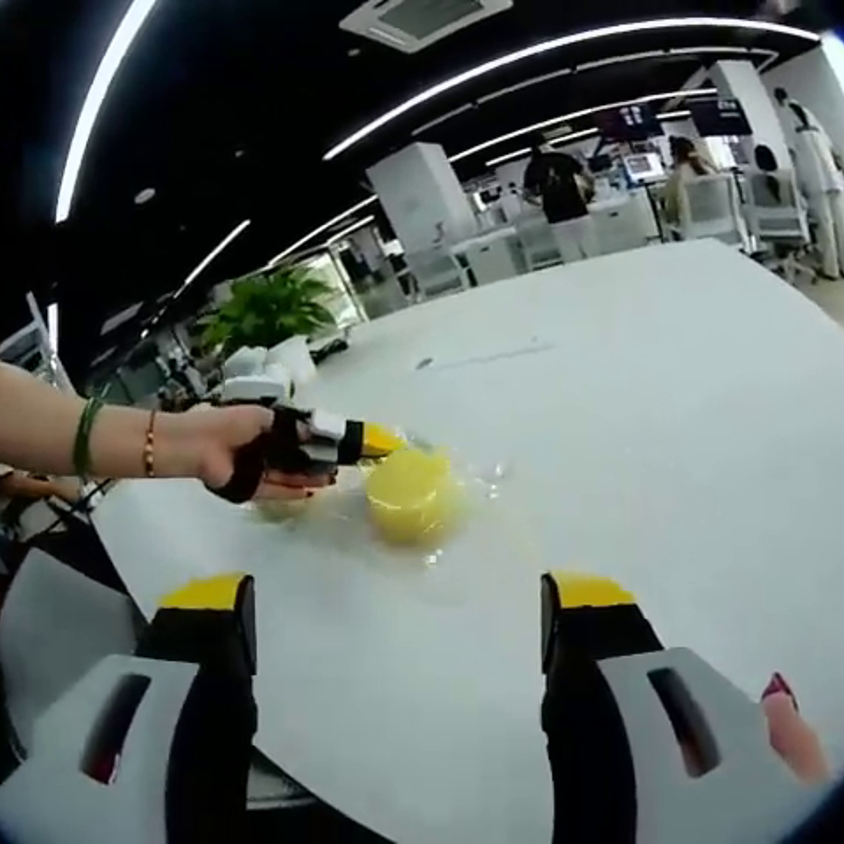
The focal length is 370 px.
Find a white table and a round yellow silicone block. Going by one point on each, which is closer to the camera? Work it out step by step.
White table: pixel (711, 405), depth ≈ 24.7 cm
Round yellow silicone block: pixel (408, 493), depth ≈ 29.5 cm
Depths: 24.7 < 29.5
Closer to the camera: white table
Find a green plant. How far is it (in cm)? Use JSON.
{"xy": [262, 308], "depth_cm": 86.1}
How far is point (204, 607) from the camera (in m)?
0.080
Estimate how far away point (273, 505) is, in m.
0.424
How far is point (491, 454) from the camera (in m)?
0.355
